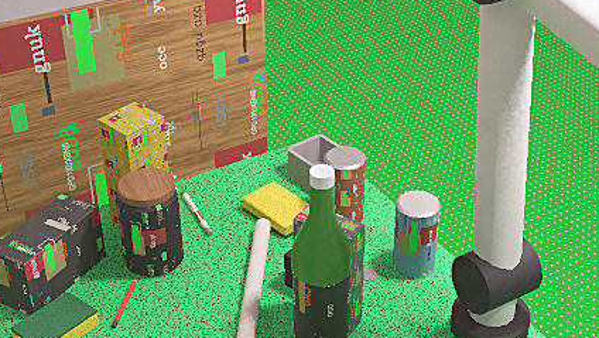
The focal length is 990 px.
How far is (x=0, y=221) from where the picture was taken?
1839 mm

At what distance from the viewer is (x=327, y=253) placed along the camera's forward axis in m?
1.235

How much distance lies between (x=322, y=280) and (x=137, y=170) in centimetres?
38.1

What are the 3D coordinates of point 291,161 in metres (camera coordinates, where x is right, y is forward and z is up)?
(-0.013, 1.696, 0.012)

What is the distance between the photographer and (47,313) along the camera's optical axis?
1403 mm

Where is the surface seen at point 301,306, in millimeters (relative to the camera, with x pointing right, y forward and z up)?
(3, 1290, -178)

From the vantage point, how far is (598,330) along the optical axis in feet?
8.314

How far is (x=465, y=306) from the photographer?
1.352 meters

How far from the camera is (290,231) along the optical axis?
1.577m

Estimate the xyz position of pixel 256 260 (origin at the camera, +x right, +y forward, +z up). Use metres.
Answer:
(-0.064, 1.496, -0.138)

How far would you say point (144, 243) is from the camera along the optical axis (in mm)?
1466

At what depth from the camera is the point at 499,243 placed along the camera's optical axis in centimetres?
128.3

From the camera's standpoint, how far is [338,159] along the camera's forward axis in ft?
5.079
